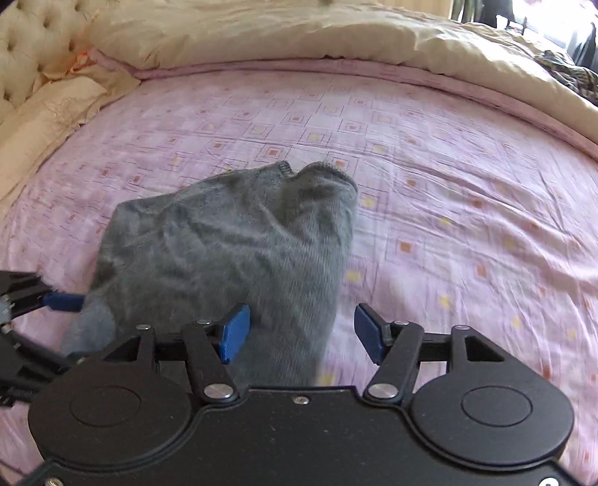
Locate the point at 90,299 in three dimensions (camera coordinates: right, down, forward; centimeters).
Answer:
(-17.8, 4.5, 18.1)

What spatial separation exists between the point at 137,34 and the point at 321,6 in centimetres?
51.0

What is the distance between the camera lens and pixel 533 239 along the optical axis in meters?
0.24

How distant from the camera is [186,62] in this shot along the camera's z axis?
516 millimetres

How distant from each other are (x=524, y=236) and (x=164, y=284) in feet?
1.15

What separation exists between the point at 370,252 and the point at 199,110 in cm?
37.2

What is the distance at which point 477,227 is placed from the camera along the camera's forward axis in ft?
0.83

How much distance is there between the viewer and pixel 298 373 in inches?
6.44

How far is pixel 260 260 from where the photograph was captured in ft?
0.60

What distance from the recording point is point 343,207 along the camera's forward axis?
0.22 meters

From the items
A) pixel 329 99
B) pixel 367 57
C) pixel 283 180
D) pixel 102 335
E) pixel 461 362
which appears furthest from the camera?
pixel 367 57

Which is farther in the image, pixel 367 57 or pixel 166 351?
pixel 367 57

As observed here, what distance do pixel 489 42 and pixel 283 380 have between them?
0.89 meters

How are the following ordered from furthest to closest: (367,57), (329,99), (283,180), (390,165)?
(367,57)
(329,99)
(390,165)
(283,180)

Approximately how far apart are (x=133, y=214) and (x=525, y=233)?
41.8 centimetres

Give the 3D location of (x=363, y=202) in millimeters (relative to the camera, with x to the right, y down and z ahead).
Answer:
(60, -44, 275)

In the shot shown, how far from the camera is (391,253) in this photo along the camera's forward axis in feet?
0.79

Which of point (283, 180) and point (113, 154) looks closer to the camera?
point (283, 180)

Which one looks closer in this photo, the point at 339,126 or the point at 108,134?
the point at 339,126

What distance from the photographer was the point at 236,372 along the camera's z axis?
0.529 ft

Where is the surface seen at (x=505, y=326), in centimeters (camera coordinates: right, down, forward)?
(18.0, 7.2, 19.3)

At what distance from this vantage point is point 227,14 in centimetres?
55.1

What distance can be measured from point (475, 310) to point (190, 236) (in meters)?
0.25
